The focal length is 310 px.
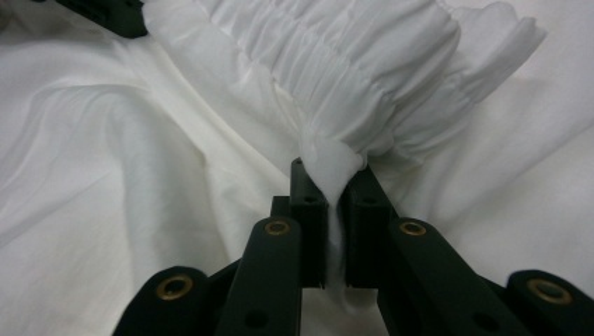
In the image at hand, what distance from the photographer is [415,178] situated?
0.12 m

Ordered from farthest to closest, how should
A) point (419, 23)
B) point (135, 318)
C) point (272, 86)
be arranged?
1. point (272, 86)
2. point (419, 23)
3. point (135, 318)

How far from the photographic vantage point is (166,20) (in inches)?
5.62

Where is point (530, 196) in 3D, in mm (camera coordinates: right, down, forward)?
(90, 11, 116)

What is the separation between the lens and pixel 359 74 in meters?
0.08

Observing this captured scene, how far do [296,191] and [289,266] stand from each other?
0.03 metres

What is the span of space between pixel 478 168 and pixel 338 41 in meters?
0.08

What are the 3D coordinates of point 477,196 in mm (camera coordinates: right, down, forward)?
(68, 11, 115)

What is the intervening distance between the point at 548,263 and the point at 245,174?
12.7 cm

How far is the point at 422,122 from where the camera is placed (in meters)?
0.09

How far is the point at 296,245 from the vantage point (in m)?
0.07

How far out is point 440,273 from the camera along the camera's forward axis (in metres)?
0.06

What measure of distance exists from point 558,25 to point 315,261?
0.583 feet

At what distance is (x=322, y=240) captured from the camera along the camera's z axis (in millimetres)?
80

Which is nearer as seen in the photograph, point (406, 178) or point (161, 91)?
point (406, 178)

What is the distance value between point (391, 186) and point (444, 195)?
2.0 centimetres

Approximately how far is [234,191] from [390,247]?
3.00 inches

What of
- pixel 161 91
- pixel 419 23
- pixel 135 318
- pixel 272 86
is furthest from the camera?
pixel 161 91

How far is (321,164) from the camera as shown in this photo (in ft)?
0.29

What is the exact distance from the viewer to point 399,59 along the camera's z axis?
0.264 feet

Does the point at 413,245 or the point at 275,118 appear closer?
the point at 413,245

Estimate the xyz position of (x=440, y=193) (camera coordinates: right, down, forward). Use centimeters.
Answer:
(5.6, 1.0, 11.8)

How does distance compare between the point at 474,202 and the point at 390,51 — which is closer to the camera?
the point at 390,51
